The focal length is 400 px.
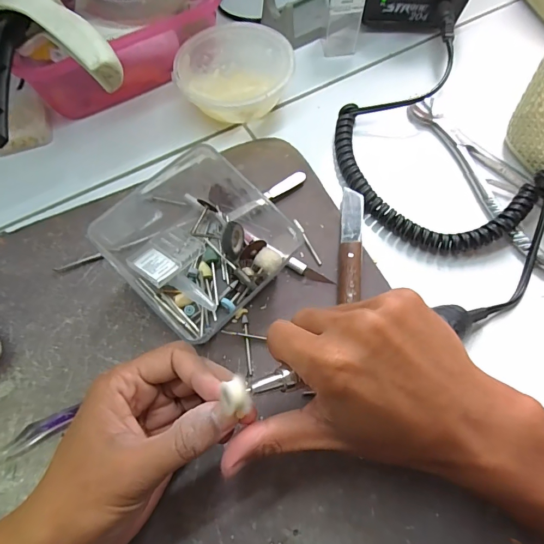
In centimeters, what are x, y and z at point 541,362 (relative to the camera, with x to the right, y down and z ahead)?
(18.8, 6.3, 27.6)

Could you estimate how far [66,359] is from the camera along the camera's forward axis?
0.905ft

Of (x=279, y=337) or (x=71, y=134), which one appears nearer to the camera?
(x=279, y=337)

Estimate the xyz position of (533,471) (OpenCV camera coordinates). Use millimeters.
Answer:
(126, 96, 191)

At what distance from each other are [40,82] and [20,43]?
3.3cm

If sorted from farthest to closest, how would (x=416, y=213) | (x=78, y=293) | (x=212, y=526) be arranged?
(x=416, y=213) > (x=78, y=293) > (x=212, y=526)

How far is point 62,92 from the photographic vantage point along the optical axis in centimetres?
34.3

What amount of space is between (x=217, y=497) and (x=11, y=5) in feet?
1.183

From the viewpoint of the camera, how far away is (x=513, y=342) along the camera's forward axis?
0.279 m

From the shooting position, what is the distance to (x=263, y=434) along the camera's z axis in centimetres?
19.7

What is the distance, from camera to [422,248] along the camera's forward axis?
0.309m

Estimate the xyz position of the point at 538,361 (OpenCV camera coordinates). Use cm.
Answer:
(18.6, 6.2, 27.6)

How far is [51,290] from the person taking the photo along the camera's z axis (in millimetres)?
296

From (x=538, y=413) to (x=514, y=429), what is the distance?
1.6cm

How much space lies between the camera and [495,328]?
11.13 inches

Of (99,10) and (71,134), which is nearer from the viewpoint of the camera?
(99,10)

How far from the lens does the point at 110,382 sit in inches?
8.30

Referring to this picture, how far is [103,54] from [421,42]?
31.2 centimetres

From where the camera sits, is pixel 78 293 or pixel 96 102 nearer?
pixel 78 293

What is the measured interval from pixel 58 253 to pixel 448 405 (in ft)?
0.950

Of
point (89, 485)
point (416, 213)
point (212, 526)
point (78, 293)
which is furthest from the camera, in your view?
point (416, 213)

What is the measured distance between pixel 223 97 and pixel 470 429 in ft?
0.978

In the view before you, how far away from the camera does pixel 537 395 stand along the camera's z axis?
0.271 m
